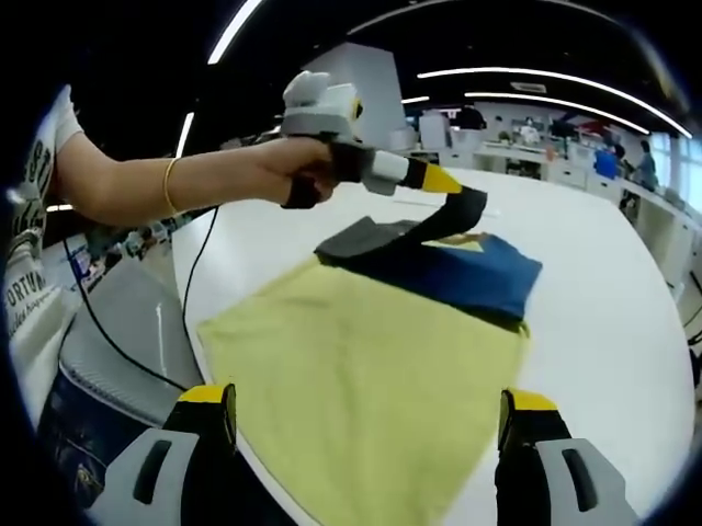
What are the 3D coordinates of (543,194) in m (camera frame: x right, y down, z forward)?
(0.588, -0.287, 0.550)

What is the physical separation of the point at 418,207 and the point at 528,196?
1.204ft

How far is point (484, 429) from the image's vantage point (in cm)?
13.0

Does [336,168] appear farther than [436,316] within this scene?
No

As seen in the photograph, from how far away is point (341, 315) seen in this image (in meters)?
0.266

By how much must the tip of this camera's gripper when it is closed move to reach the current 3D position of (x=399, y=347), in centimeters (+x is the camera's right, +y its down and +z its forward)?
(2.4, 0.7, 8.5)

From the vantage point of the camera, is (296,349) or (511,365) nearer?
(511,365)

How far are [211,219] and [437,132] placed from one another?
88.92 inches

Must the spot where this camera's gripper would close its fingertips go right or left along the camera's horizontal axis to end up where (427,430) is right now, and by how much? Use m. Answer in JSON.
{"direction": "right", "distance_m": 0.036}

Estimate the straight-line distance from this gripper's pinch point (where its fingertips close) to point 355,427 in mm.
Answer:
64

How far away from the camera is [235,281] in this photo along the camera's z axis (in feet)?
1.279

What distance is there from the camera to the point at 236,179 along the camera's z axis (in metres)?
0.163

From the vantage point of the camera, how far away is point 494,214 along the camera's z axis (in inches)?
17.72

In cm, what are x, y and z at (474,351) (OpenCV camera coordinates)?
(10.2, 6.3, 19.0)

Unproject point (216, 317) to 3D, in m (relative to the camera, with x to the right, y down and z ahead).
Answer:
(-0.222, 0.053, 0.302)

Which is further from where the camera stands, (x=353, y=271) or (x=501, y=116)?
(x=501, y=116)

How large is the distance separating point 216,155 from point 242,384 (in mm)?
223

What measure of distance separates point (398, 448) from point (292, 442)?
0.271 feet

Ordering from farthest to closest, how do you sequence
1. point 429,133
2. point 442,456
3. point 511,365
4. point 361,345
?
point 429,133
point 361,345
point 511,365
point 442,456

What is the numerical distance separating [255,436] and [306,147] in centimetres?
25.1

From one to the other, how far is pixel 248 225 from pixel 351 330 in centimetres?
65.8

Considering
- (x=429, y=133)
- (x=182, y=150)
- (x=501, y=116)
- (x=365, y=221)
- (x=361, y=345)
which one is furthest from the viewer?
(x=501, y=116)

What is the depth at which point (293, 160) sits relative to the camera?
0.566ft

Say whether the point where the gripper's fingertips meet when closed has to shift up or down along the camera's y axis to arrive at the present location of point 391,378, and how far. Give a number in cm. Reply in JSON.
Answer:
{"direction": "down", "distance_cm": 2.7}

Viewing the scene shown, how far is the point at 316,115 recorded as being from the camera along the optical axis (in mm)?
160

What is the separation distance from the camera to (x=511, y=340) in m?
0.188

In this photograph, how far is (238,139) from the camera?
13.218ft
